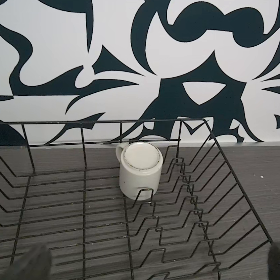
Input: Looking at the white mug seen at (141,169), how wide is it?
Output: 8.0cm
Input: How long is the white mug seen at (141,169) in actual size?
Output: 11.4cm
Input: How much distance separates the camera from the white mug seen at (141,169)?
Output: 41.4cm
